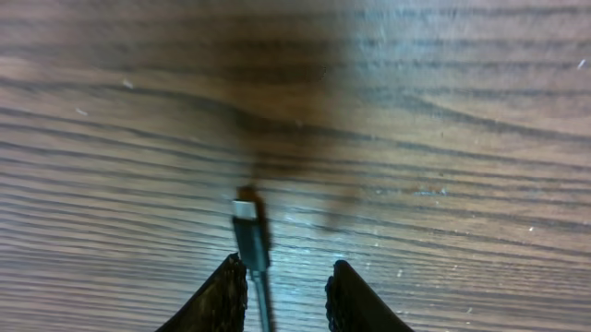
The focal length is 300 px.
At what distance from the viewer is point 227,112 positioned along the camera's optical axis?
0.313ft

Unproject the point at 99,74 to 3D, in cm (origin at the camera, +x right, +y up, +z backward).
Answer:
(-6.0, 2.8, -9.2)

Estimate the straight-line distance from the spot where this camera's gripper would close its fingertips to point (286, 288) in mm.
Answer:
29

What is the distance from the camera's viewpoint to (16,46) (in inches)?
3.56

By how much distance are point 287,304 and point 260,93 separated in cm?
8.5

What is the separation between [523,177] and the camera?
0.101m

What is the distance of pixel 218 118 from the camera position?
96 millimetres

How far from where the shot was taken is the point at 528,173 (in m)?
0.100

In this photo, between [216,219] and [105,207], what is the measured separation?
1.61 inches

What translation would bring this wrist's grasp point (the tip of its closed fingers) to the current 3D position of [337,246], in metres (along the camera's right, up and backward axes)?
(0.017, 0.004, -0.017)

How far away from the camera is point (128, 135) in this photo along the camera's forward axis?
99 mm

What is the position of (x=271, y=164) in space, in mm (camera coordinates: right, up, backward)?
(-7, 0, -101)

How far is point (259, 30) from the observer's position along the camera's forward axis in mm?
87

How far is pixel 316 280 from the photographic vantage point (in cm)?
11.8

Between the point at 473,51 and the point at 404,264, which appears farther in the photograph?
the point at 404,264

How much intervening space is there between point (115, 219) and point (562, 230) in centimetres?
16.3

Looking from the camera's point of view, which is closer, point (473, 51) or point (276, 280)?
point (473, 51)

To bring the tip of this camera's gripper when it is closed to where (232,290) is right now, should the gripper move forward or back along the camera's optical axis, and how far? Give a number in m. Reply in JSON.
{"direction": "back", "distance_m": 0.020}

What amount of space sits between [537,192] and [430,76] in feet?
0.189

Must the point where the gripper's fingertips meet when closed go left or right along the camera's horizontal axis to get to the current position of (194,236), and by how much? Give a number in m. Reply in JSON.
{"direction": "left", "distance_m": 0.037}

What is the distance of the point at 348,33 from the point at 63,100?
92mm

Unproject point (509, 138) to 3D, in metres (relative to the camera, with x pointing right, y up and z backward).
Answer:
(0.070, 0.008, -0.096)

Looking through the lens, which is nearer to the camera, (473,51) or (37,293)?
(473,51)

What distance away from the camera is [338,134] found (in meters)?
0.097

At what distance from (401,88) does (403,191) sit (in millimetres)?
35
